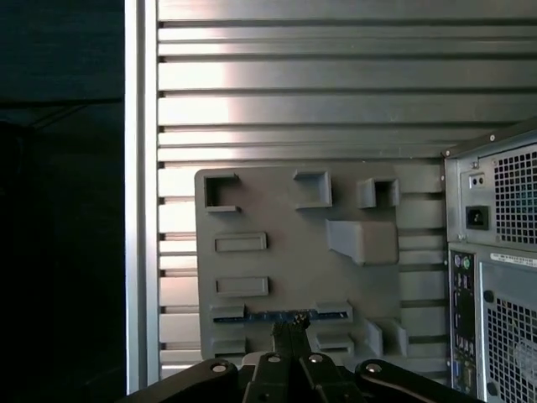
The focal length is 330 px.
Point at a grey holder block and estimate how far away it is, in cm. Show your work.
Position in the image: (370, 243)
Opposite edges: (361, 265), (362, 222)
Span in pixels = √((362 - 361)² + (265 - 222)²) = 43 px
Physical span ≈ 2.9 cm
Distance = focal length × physical span / span in pixels = 330 × 2.9 / 43 = 22.3 cm
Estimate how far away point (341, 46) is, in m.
0.375
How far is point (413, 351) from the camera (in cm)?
36.4
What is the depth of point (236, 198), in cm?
36.1
